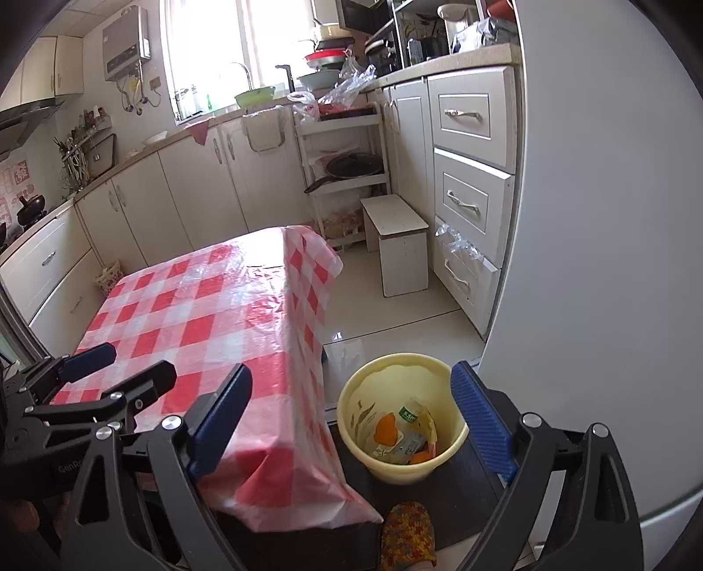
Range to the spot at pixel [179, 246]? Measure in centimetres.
133.9
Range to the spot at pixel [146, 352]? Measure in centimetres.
31.9
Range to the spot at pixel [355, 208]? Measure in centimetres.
124.3
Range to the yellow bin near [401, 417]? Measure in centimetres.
51.7
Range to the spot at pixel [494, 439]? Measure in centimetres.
7.2
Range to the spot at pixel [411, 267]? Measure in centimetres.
94.1
